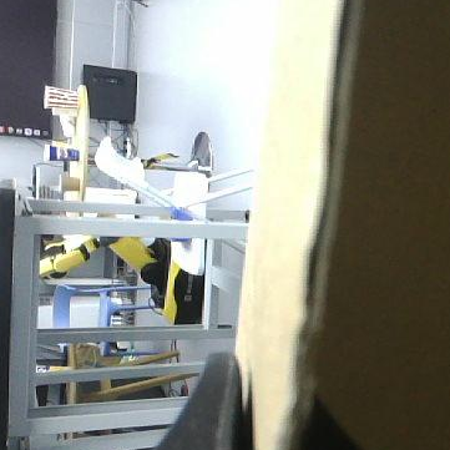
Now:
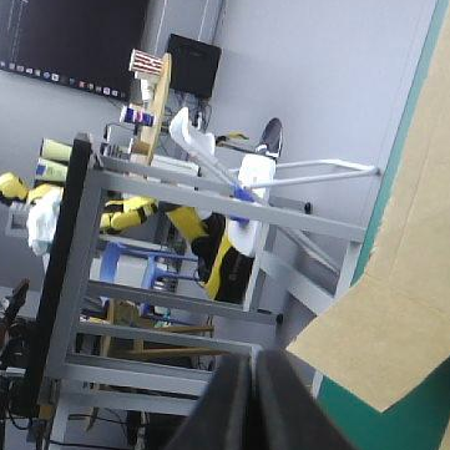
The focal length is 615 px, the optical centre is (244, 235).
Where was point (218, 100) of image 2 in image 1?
[143, 123]
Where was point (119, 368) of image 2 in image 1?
[88, 412]
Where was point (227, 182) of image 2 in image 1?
[164, 205]
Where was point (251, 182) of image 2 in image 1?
[186, 200]
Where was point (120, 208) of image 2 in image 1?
[61, 250]
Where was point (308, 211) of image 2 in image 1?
[248, 219]
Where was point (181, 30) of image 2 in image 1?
[93, 60]
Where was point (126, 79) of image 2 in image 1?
[45, 117]
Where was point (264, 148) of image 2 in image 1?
[196, 164]
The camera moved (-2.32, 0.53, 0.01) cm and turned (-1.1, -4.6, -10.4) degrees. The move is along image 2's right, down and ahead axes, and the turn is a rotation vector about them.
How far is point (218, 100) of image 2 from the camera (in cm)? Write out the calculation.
Match in image 1: (143, 123)
Lens distortion: small
Without the rotation = (143, 123) rotated by (1.1, 4.6, 10.4) degrees = (215, 100)
Parallax in x = 215 - 218 = -3 px, too small to triangulate
Depth ≈ 512.9 cm
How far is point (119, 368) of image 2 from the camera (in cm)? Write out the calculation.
Match in image 1: (88, 412)
Lens distortion: small
Without the rotation = (88, 412) rotated by (1.1, 4.6, 10.4) degrees = (113, 370)
Parallax in x = 113 - 119 = -6 px, too small to triangulate
Depth ≈ 194.1 cm
